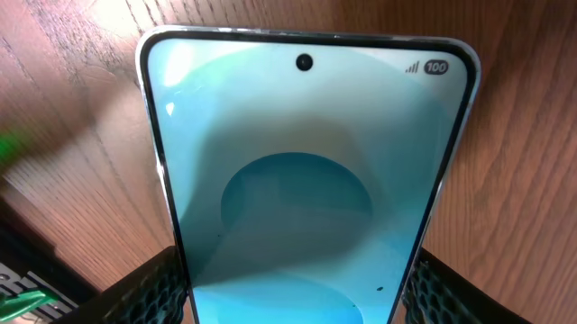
The small rectangular smartphone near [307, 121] appears at a camera distance of 6.7 cm.
The TCP must translate sideways to align with the small rectangular smartphone, by 0.5 cm to the right.
In this camera frame, the fingers aim at the small rectangular smartphone once they move up.
